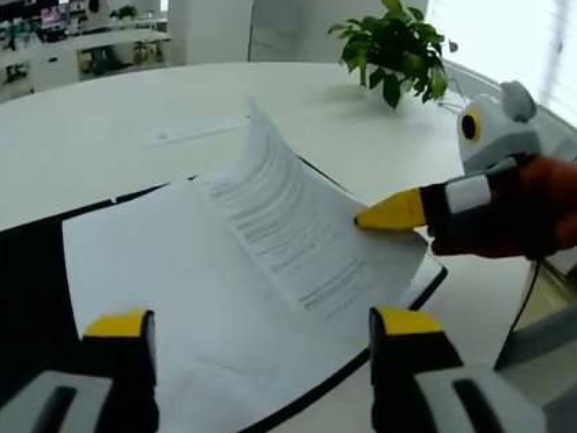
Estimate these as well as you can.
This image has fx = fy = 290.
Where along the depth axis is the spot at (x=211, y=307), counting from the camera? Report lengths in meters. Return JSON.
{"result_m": 0.242}

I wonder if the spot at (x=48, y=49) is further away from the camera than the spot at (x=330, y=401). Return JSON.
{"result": true}

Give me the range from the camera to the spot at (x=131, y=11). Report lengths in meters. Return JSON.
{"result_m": 3.642}

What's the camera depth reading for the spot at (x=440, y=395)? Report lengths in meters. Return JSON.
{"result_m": 0.057}

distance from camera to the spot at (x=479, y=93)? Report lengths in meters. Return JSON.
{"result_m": 1.778}

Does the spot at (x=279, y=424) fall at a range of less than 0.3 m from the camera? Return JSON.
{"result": true}

